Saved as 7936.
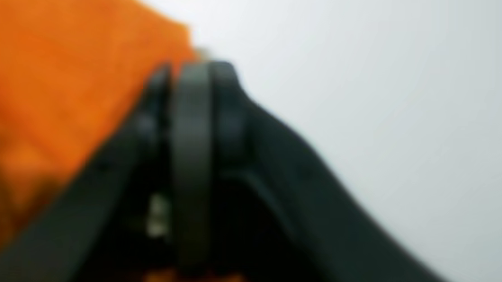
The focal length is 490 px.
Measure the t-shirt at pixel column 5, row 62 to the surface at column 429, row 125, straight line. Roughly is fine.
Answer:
12 cm
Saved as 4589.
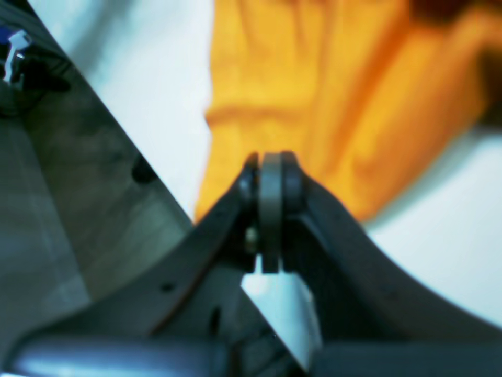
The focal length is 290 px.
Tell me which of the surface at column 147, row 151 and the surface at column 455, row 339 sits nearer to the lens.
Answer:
The surface at column 455, row 339
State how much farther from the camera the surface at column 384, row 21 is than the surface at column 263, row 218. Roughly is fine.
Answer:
3 cm
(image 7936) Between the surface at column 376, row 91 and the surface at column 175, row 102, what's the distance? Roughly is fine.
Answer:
6 cm
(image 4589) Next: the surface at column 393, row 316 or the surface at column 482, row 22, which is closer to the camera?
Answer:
The surface at column 393, row 316
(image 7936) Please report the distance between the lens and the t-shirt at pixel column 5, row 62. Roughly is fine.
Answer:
14 cm
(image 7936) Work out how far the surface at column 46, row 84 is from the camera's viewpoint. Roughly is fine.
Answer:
14 cm
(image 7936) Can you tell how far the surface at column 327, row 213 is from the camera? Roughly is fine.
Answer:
8 cm
